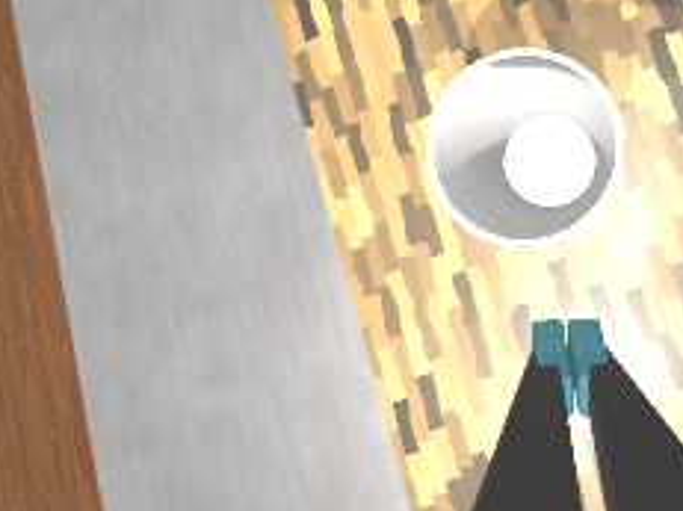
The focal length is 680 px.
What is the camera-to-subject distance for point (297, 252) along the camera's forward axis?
43.2cm

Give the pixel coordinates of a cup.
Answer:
(524,149)

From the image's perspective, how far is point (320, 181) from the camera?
0.422 m

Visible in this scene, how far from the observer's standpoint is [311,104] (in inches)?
16.55

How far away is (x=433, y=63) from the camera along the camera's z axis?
38.9cm

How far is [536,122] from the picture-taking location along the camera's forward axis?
1.193ft

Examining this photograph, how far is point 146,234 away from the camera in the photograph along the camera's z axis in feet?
1.545

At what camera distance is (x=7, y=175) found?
1568 mm

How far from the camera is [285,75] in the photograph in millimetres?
426
